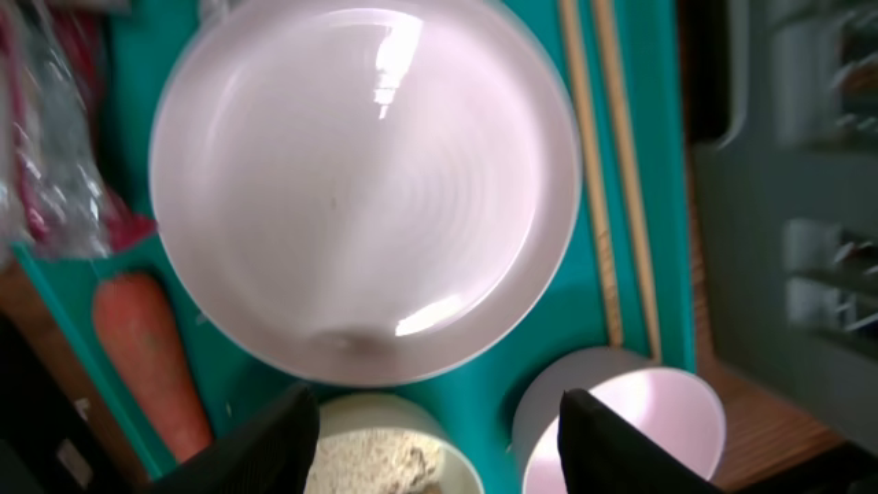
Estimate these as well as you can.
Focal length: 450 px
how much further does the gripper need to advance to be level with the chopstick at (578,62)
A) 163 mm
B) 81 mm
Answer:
A) 163 mm
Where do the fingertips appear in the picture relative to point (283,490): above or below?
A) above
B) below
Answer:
A) above
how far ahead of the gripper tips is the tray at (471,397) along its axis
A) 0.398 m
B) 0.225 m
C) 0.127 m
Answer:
C) 0.127 m
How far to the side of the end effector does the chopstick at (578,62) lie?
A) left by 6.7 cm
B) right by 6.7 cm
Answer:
B) right by 6.7 cm
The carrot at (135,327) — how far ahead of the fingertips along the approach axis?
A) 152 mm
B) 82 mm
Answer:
B) 82 mm
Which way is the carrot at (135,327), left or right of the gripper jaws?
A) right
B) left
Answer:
B) left
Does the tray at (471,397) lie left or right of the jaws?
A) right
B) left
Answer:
A) right
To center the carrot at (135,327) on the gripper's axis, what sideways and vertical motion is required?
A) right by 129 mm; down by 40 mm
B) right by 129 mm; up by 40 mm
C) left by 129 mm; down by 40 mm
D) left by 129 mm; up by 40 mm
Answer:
C) left by 129 mm; down by 40 mm
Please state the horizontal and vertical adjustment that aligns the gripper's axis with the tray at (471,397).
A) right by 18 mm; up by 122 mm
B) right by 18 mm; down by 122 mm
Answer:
B) right by 18 mm; down by 122 mm
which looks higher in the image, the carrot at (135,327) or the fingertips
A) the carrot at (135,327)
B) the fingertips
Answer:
A) the carrot at (135,327)
